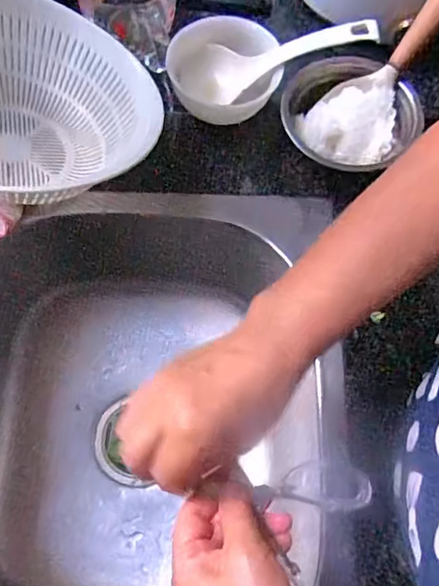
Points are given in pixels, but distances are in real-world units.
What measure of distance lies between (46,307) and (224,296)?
212 millimetres

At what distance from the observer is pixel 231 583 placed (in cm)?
28.9

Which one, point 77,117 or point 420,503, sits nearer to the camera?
point 420,503

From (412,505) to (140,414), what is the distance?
18.8cm

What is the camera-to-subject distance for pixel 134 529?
55.7 centimetres

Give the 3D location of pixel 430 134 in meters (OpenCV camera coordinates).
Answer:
(0.129, -0.097, 0.332)

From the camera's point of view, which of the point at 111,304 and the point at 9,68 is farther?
the point at 111,304

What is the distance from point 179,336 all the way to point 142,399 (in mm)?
308

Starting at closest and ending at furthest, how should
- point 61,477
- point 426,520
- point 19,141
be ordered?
1. point 426,520
2. point 19,141
3. point 61,477

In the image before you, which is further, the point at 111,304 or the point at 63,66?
the point at 111,304

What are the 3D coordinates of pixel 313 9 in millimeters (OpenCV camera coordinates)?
(107, -337, 633)

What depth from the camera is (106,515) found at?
1.840 feet

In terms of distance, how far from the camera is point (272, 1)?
633mm

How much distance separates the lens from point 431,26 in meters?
0.519

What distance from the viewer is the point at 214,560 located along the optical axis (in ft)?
0.997

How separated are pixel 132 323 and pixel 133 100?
25.8 centimetres

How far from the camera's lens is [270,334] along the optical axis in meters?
0.317

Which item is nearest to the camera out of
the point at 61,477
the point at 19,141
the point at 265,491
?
the point at 265,491

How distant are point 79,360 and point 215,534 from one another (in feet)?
1.086

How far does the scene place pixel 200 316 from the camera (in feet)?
2.046

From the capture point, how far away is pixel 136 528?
557 millimetres

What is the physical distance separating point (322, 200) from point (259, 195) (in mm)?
65

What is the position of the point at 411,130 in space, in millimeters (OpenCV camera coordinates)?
(186, -159, 527)
